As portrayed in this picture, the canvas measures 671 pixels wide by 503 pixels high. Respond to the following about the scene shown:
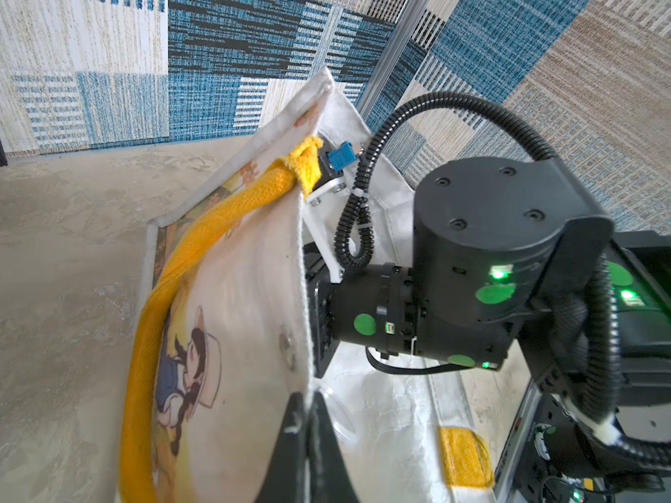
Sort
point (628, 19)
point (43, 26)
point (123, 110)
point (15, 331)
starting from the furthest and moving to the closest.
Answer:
point (628, 19) → point (123, 110) → point (43, 26) → point (15, 331)

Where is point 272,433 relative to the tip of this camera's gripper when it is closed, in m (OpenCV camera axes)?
(-0.013, 0.012, 0.003)

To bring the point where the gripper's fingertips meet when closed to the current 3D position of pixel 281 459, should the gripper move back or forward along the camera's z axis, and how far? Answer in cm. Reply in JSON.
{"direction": "back", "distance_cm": 2.8}

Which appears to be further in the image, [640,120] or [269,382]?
[640,120]

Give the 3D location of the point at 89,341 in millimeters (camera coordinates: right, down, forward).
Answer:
(-272, 94, 286)

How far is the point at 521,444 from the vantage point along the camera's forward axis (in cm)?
46.9

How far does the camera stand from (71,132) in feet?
1.311

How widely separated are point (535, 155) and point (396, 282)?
0.098 meters

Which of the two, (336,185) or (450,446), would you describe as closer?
(336,185)

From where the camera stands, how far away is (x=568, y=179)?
0.131m

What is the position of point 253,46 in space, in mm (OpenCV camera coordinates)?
(-153, -359, 503)

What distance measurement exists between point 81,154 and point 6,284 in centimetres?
22.0

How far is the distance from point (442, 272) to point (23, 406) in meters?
0.378

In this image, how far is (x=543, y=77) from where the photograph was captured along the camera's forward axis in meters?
0.569

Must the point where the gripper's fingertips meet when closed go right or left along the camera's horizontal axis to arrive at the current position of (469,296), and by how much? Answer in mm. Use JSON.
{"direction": "right", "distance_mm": 70}

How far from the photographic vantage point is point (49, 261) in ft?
1.010

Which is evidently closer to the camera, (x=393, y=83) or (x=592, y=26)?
(x=592, y=26)

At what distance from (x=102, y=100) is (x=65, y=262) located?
0.253 meters

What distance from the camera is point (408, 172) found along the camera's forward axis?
2.664 ft

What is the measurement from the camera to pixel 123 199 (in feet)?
1.291

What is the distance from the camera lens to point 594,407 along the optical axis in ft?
0.482

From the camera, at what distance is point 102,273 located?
0.329 metres

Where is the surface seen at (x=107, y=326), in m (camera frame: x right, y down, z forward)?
(-0.264, 0.081, 0.301)

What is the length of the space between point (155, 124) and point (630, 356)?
63.2 cm

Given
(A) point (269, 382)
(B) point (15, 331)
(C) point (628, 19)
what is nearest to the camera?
(A) point (269, 382)

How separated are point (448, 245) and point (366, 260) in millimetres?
85

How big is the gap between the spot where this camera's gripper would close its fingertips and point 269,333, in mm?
26
